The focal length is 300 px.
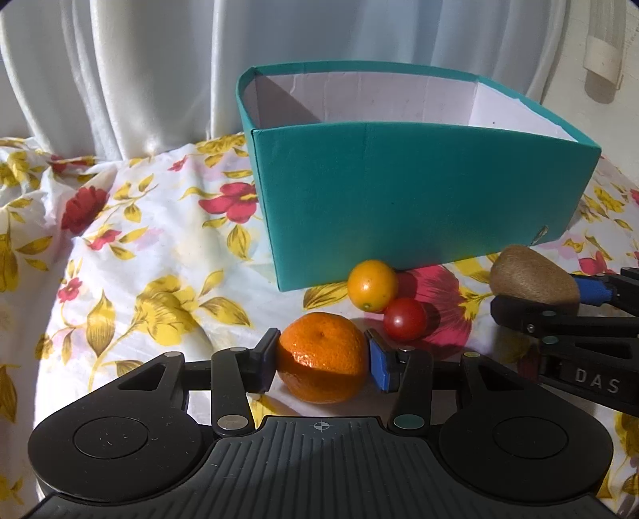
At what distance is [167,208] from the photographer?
0.261 meters

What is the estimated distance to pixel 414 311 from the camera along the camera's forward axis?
0.159m

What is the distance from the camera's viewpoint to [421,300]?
0.186 metres

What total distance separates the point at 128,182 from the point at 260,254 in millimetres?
236

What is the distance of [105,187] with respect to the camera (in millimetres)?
300

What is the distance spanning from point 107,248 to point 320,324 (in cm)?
22.1

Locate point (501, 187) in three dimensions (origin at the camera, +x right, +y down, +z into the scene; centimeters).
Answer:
(11.7, -4.9, 16.1)

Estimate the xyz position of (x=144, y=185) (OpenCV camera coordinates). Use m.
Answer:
(-0.206, -0.092, 0.300)

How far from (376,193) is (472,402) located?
0.113 m

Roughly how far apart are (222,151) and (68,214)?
0.207m

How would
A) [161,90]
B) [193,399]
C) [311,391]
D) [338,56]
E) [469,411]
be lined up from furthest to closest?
[338,56] > [161,90] > [193,399] > [311,391] > [469,411]

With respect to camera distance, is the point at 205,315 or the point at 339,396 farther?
the point at 205,315

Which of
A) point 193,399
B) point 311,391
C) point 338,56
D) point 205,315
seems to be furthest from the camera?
point 338,56

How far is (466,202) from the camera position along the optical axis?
0.543 ft

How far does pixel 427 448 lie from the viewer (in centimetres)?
5.1

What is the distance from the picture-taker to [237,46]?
0.283 metres

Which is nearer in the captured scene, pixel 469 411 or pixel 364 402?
pixel 469 411

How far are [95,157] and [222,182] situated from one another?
0.773ft

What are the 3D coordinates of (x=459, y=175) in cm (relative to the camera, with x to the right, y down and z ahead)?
(7.8, -4.9, 14.9)

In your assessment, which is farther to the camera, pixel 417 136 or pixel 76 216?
pixel 76 216

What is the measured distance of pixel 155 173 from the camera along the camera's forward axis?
32.1 centimetres

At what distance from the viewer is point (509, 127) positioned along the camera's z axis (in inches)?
10.68

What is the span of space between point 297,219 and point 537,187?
173mm
